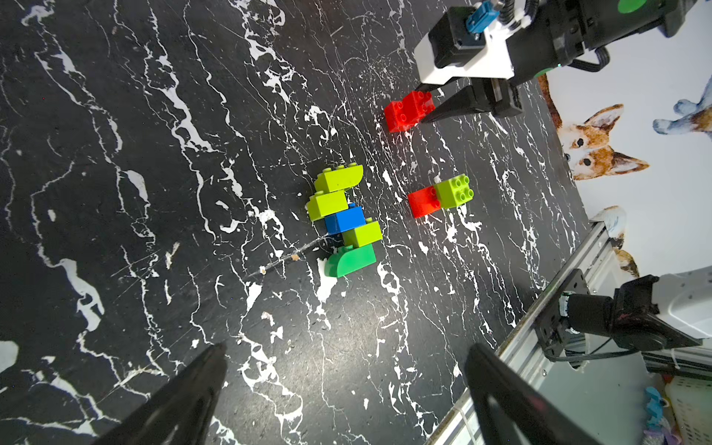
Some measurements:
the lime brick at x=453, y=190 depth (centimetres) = 28.9
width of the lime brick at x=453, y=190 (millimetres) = 37
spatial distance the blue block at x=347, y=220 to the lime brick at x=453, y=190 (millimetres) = 135
